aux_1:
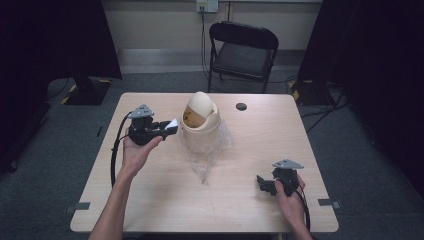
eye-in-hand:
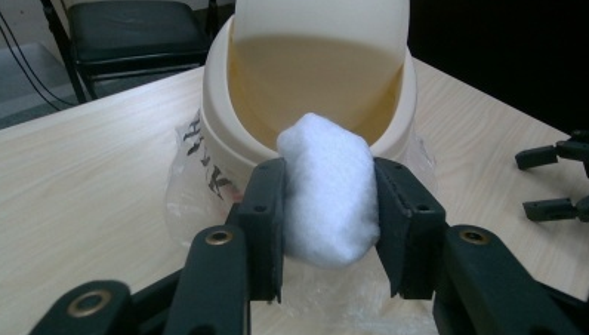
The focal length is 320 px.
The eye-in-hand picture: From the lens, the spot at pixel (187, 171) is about 21.1 cm away.
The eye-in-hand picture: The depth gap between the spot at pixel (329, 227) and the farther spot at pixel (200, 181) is 12.2 cm.
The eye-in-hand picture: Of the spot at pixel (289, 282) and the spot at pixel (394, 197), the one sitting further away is the spot at pixel (289, 282).
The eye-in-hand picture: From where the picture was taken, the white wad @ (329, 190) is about 9.3 cm away.
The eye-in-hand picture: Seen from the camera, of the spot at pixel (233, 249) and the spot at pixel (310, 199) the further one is the spot at pixel (310, 199).
